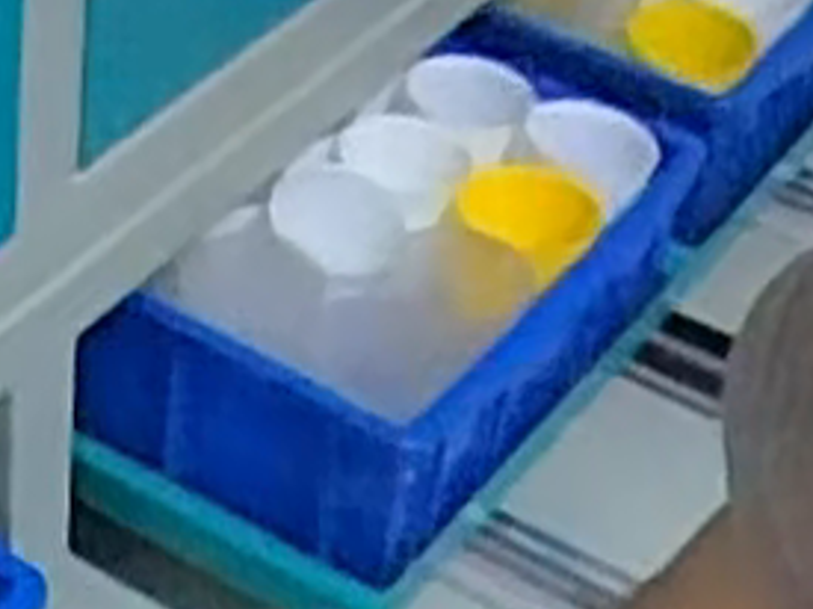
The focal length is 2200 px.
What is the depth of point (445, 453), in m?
0.96
